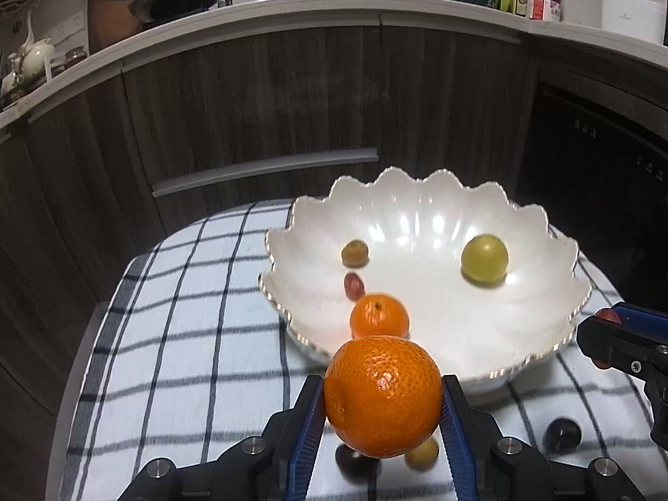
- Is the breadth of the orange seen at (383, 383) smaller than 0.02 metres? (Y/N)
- N
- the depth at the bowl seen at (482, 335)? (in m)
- About 0.28 metres.
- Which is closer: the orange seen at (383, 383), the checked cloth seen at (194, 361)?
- Going with the orange.
